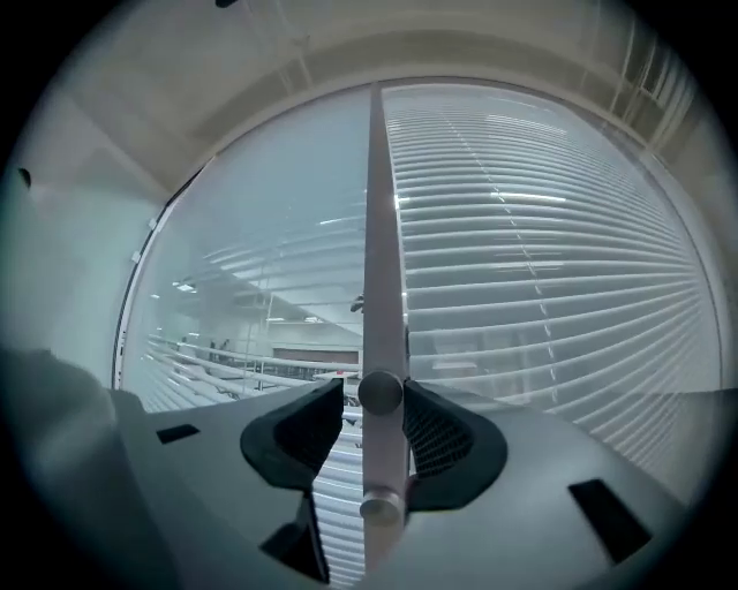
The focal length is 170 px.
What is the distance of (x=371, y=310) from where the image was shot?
0.459 ft

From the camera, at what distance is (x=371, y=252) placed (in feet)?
0.52

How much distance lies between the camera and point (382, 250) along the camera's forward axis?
15.9 centimetres

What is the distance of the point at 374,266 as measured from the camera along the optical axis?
154 millimetres

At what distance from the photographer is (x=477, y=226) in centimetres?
16.5

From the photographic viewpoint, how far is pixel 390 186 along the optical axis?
0.623ft

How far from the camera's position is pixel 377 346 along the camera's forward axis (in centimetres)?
13.0

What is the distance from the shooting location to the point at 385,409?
0.10m

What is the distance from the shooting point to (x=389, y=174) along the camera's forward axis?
0.652 ft
